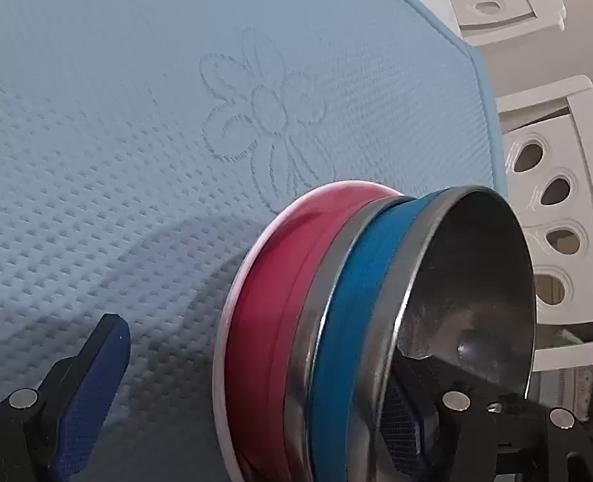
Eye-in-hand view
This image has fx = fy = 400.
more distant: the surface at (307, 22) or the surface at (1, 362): The surface at (307, 22)
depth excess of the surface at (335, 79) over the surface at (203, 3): 55 mm
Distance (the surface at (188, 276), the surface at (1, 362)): 85 mm
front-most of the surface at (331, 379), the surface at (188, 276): The surface at (331, 379)
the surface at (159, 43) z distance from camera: 171 mm
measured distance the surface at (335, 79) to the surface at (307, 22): 47 mm
